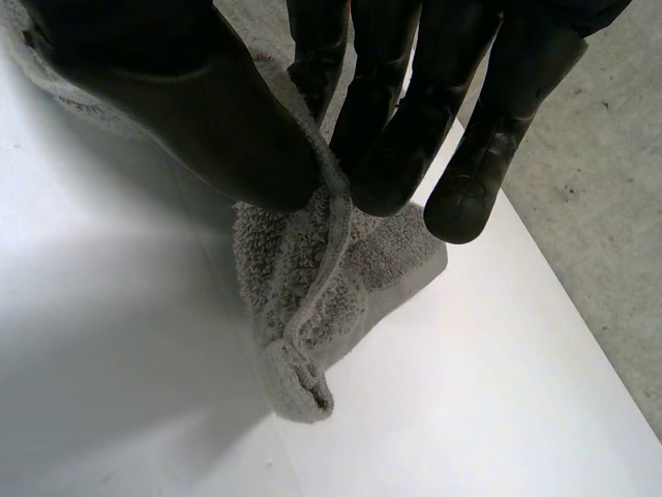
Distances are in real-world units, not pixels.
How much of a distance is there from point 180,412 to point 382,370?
0.413ft

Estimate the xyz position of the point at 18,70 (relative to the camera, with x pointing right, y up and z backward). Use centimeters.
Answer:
(-14.4, 8.1, -18.8)

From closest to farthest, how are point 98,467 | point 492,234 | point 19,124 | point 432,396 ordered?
point 98,467, point 19,124, point 432,396, point 492,234

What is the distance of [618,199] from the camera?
1.763 feet

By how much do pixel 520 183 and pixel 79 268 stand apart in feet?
1.989

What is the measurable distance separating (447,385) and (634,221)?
16.66 inches

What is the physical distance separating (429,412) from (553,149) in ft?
1.578

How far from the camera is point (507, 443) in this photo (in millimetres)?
294

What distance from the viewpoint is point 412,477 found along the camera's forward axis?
220mm

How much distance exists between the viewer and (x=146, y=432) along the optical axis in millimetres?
149

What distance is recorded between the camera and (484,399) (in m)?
0.304

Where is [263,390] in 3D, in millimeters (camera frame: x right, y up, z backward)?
(-29, -67, -186)

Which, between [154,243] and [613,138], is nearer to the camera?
[154,243]

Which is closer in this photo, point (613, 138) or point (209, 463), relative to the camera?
point (209, 463)

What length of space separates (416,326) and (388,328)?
0.032 m

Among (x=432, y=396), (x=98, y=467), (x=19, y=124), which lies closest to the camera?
(x=98, y=467)

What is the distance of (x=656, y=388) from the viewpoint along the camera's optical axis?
53.3 cm

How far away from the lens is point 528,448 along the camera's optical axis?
0.310 meters

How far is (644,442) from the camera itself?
0.490 metres

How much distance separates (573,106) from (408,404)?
515 millimetres

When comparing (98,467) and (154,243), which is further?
(154,243)

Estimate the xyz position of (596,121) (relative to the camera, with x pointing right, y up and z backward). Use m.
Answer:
(0.362, 0.166, -0.543)

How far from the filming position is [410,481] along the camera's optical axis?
0.218 metres
